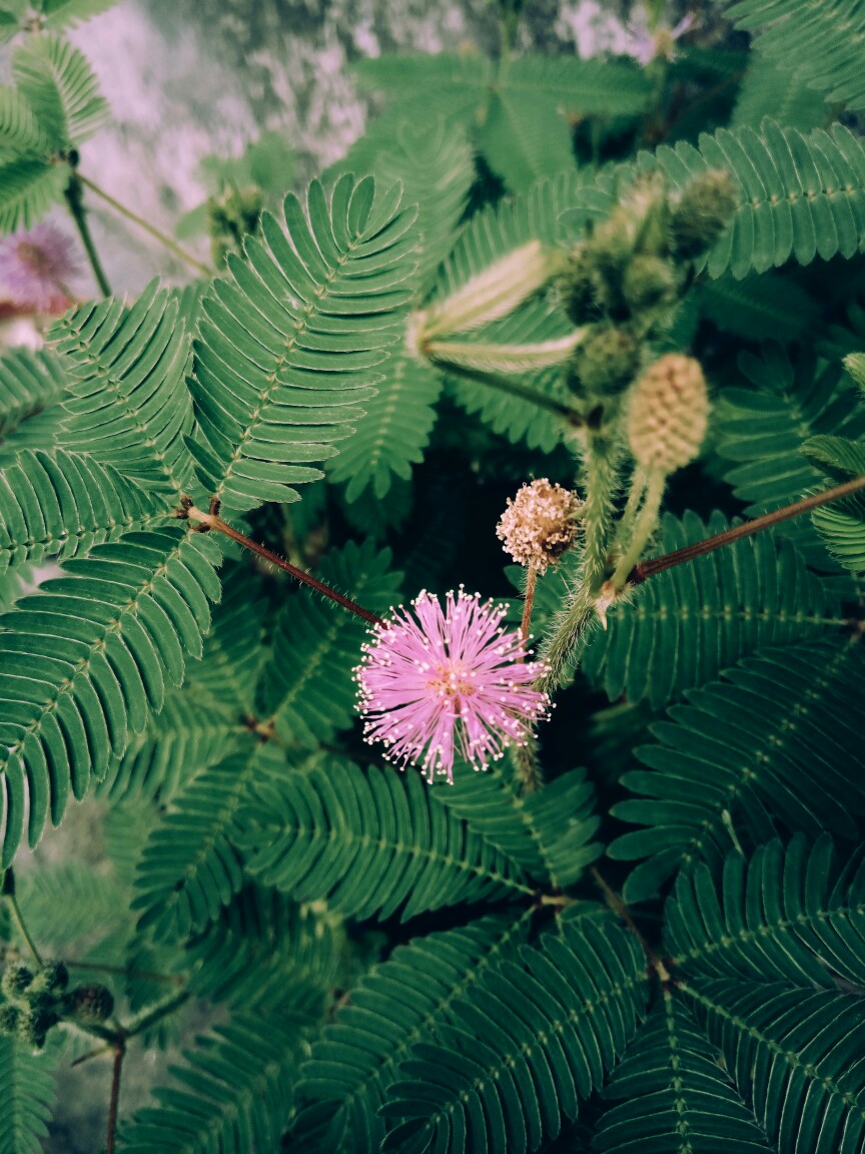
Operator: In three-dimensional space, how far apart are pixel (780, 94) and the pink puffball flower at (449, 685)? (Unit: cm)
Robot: ~10.6 centimetres.
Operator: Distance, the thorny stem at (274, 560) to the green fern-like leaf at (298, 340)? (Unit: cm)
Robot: ~2.2 centimetres.
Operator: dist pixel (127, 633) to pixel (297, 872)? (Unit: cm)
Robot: ~4.3 centimetres.
